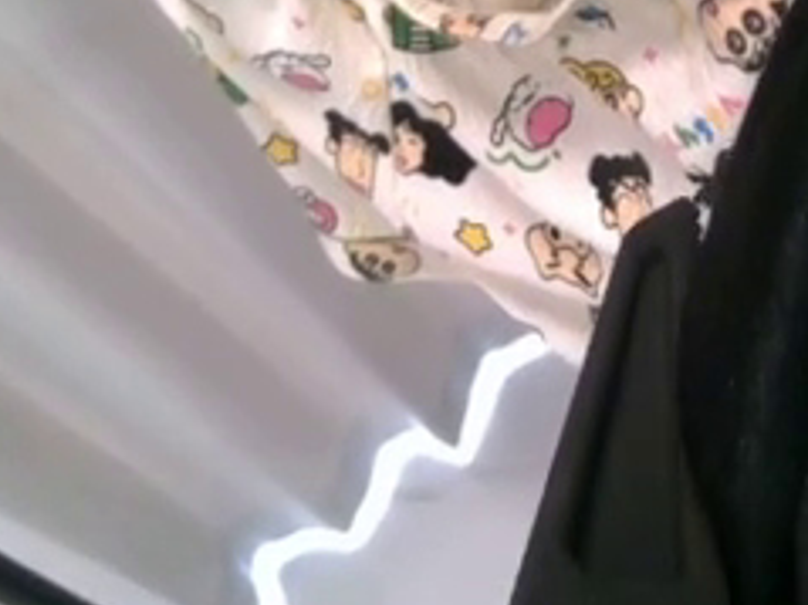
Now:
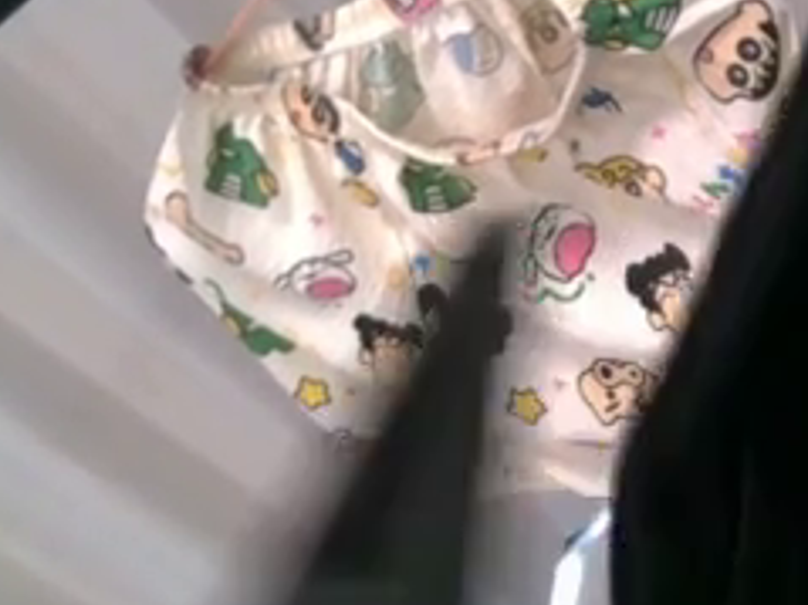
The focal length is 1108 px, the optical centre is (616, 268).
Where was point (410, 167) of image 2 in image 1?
[395, 11]
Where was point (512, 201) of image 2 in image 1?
[494, 65]
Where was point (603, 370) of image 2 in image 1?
[552, 231]
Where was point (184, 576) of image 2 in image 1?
[77, 326]
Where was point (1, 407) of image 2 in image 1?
out of view
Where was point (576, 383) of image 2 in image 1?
[524, 233]
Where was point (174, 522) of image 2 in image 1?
[71, 272]
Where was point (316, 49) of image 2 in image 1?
out of view
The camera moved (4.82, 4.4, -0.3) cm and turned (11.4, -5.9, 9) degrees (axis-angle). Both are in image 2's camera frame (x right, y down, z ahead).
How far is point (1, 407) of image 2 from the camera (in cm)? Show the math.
Same point in image 1: out of view, so can't triangulate
Depth ≈ 105.5 cm
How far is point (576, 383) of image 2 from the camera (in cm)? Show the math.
Same point in image 1: (524, 233)
Lens distortion: small
Corrected for the turn = (524, 233) rotated by (-11.4, 5.9, -9) degrees = (651, 460)
Shift in y = 460 - 383 = 77 px
Pixels from centre = 460 - 268 = 192 px
Depth = (focal length × move down - pixels from centre × move ahead) / shift = (1108 × 4.4 - 192 × (-0.3)) / 77 = (4875.2 - (-57.6)) / 77 = 4932.8 / 77 = 64.1 cm
